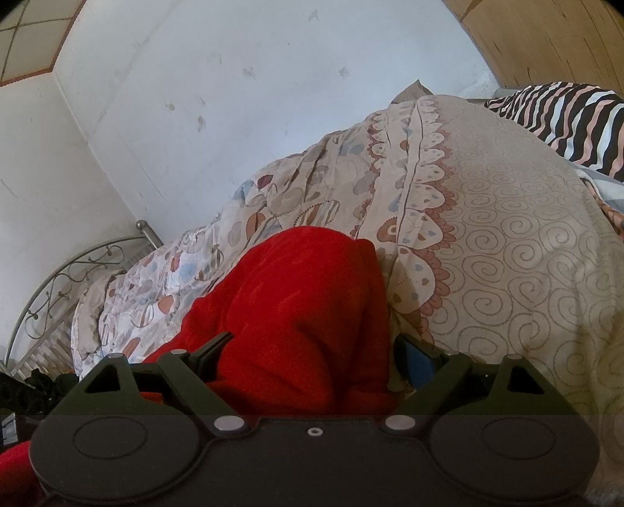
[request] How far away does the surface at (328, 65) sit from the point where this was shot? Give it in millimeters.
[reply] The surface at (328, 65) lies at roughly 1103 mm from the camera.
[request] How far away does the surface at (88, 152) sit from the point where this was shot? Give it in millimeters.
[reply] The surface at (88, 152) lies at roughly 1653 mm from the camera.
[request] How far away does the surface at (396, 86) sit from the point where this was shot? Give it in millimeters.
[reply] The surface at (396, 86) lies at roughly 1083 mm from the camera.
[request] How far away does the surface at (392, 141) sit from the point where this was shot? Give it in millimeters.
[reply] The surface at (392, 141) lies at roughly 407 mm from the camera.
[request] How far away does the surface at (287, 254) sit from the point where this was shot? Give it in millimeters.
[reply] The surface at (287, 254) lies at roughly 149 mm from the camera.
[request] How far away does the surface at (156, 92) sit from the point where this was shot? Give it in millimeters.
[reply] The surface at (156, 92) lies at roughly 1340 mm from the camera.
